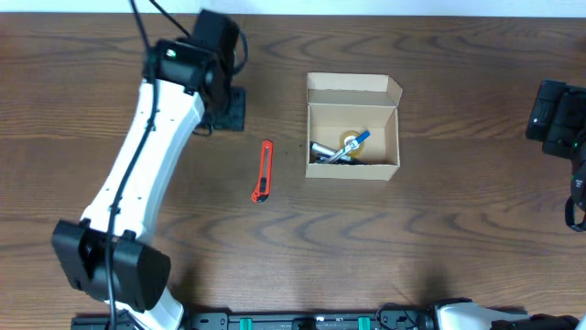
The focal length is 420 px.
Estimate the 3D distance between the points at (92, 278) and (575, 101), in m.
0.527
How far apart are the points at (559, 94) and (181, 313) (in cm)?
61.0
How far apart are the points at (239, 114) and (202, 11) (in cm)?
16.7
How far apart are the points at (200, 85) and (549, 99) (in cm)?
37.4
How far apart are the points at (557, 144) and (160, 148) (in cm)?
41.2
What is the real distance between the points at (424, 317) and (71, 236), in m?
0.567
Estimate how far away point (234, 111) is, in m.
0.662
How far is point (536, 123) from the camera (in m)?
0.447
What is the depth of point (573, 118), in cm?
40.8
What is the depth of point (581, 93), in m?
0.403
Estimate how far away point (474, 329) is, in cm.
57.1
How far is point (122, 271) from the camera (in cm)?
41.1
